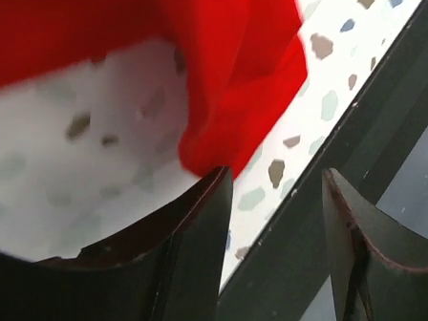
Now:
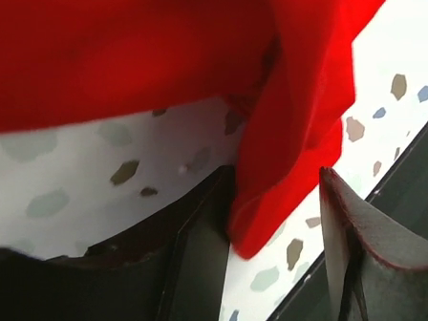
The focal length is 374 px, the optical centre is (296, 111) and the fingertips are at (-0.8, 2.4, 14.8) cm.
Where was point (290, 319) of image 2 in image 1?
[283, 229]
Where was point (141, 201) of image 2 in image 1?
[103, 151]
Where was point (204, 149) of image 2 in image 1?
[158, 91]
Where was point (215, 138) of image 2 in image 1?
[166, 79]
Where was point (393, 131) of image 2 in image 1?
[365, 41]
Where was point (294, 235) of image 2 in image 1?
[274, 156]
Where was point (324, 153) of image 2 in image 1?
[288, 75]
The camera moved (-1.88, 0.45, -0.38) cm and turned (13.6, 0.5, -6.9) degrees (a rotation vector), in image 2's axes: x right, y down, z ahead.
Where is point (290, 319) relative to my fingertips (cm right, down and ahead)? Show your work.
Same point in image 1: (283, 229)
Lens distortion: small
Corrected for the turn = (283, 229) rotated by (-13.6, -0.5, 6.9) degrees = (257, 334)
Disparity in x = 257 - 290 = -33 px
Pixels from centre = 257 - 296 = -39 px
Depth = (focal length * move right - pixels from centre * move ahead) / disparity = (374 * (-1.88) - (-39) * (-0.38)) / (-33) = (-703.12 - 14.82) / (-33) = -717.94 / (-33) = 21.8 cm
Right of the camera = (x - centre x) * depth / focal length = (290 - 296) * 21.8 / 374 = -0.3 cm
Down from the camera = (y - centre y) * depth / focal length = (319 - 111) * 21.8 / 374 = 12.1 cm
From the fingertips = (right, down, depth) - fingertips = (-0.3, 12.1, 21.8) - (-0.8, 2.4, 14.8) = (0.5, 9.7, 7.0) cm
Between the fingers? no
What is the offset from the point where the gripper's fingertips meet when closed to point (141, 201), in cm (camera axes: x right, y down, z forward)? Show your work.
Same point in image 1: (103, 151)
Lens distortion: small
Corrected for the turn = (103, 151) rotated by (-13.6, -0.5, 6.9) degrees = (80, 219)
Disparity in x = 80 - 141 = -61 px
Pixels from centre = 80 - 296 = -216 px
Depth = (focal length * move right - pixels from centre * move ahead) / disparity = (374 * (-1.88) - (-216) * (-0.38)) / (-61) = (-703.12 - 82.08) / (-61) = -785.2 / (-61) = 12.9 cm
Right of the camera = (x - centre x) * depth / focal length = (141 - 296) * 12.9 / 374 = -5.3 cm
Down from the camera = (y - centre y) * depth / focal length = (201 - 111) * 12.9 / 374 = 3.1 cm
From the fingertips = (right, down, depth) - fingertips = (-5.3, 3.1, 12.9) - (-0.8, 2.4, 14.8) = (-4.5, 0.7, -1.9) cm
Between the fingers? maybe
